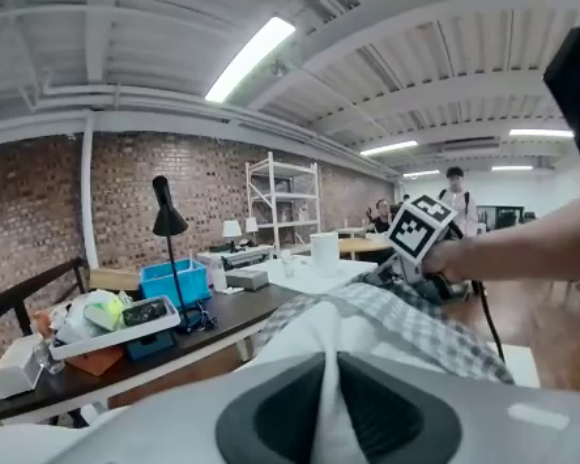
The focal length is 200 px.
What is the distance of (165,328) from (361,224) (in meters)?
5.504

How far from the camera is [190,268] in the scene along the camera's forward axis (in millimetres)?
1058

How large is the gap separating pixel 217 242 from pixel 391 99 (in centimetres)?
340.3

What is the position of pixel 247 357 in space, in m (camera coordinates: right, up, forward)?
(-0.378, -1.004, 1.427)

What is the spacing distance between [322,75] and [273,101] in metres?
0.880

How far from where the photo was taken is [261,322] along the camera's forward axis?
69.0cm

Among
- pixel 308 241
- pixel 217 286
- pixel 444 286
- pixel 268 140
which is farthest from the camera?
pixel 308 241

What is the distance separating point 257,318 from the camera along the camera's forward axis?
2.226 ft

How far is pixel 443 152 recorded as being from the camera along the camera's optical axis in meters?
4.030

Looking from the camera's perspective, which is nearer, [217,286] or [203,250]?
[217,286]

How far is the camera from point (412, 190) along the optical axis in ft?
18.052

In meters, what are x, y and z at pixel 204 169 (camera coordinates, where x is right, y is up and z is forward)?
(-1.218, 0.893, 2.747)

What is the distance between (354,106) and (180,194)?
265.5 centimetres

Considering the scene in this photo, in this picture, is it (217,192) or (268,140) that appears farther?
(268,140)

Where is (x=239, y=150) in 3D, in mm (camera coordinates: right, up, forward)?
(-811, 1281, 3088)

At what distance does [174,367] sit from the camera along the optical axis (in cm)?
47.8

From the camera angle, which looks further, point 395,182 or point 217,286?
point 395,182

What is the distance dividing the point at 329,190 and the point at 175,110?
10.951 ft

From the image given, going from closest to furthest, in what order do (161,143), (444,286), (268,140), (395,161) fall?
(444,286)
(161,143)
(268,140)
(395,161)

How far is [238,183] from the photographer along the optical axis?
10.110ft

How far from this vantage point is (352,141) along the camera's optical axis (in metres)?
4.641

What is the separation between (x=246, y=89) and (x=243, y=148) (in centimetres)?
89.9

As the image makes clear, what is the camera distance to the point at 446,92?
197.0 cm
